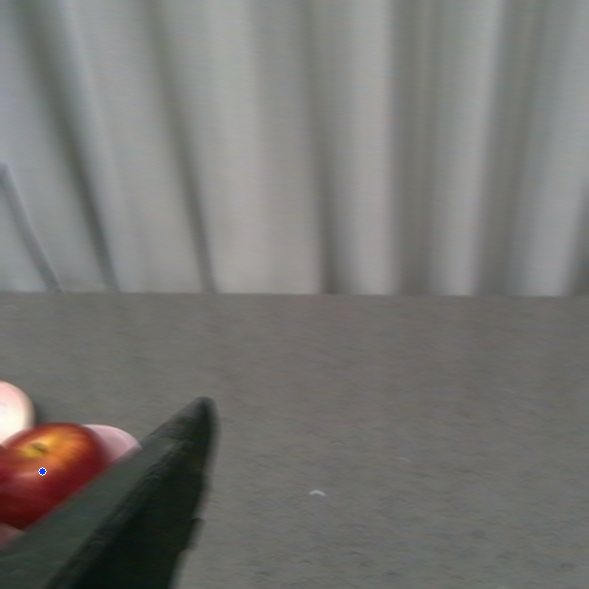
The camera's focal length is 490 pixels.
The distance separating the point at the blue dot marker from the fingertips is 35.6 centimetres.
